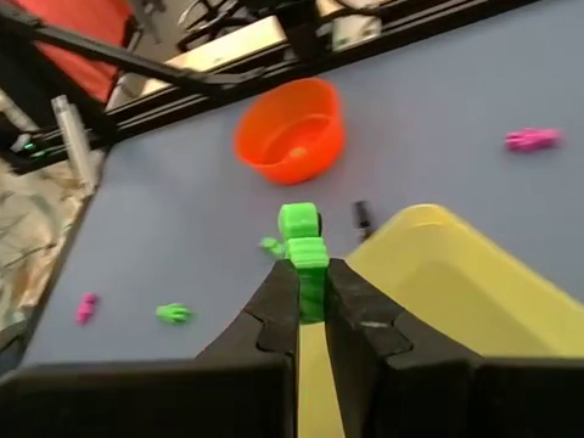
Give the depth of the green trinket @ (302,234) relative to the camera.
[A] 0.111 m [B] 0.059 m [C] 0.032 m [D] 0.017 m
A
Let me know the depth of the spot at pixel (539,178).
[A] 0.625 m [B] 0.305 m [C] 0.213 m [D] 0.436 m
B
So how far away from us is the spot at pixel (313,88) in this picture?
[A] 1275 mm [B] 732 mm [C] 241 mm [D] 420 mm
D
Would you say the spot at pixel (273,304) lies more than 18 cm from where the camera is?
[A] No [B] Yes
A
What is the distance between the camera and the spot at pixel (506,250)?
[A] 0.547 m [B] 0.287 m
B
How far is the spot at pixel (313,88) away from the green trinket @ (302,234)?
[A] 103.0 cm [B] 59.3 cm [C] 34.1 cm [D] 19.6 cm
C
